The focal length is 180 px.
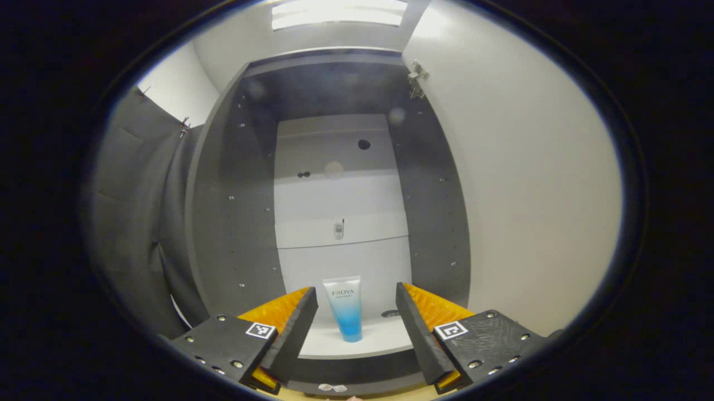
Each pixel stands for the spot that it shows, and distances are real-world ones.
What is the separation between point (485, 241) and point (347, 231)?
1.133 feet

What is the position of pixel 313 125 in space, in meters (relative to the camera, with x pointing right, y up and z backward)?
(-0.143, 0.298, -0.540)

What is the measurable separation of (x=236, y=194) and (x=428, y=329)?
340 millimetres

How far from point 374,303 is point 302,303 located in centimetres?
40.4

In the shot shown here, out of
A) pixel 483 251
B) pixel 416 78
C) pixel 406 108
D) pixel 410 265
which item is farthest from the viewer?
pixel 410 265

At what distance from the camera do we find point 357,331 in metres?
0.205

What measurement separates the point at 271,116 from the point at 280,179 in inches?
9.21

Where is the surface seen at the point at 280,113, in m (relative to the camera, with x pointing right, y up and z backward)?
(-0.246, 0.330, -0.480)

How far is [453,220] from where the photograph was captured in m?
0.261

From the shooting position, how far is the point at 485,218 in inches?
7.11

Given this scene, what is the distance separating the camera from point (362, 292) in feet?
1.410

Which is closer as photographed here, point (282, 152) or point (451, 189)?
point (451, 189)

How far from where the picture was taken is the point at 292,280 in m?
0.424

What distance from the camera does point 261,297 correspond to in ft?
0.917

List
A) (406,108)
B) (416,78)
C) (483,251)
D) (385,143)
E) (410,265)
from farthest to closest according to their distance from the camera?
1. (385,143)
2. (410,265)
3. (406,108)
4. (416,78)
5. (483,251)

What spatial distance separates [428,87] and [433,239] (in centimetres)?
33.7

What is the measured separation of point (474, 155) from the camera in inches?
7.30

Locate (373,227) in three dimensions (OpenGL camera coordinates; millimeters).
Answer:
(49, -77, -476)

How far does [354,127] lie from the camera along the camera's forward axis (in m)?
0.550

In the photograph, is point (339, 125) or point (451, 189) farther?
point (339, 125)

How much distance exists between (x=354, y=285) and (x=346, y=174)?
0.365 meters

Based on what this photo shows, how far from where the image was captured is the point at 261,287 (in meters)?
0.296

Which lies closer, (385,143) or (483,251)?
(483,251)
